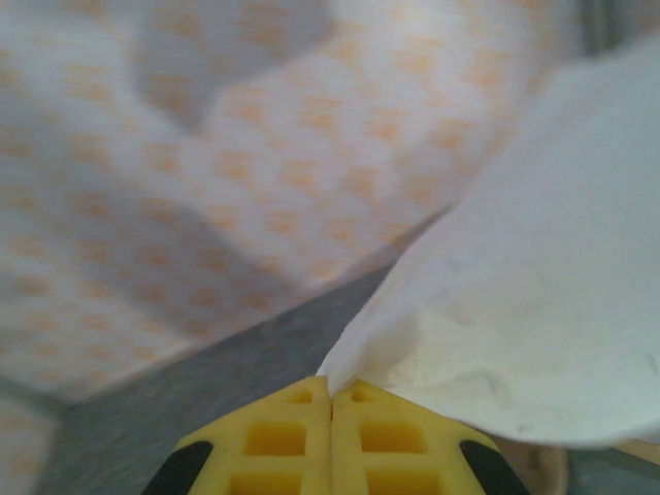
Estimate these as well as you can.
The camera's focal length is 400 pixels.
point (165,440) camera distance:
695mm
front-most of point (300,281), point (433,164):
Point (433,164)
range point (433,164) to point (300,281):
311mm
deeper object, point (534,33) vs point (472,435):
Point (534,33)
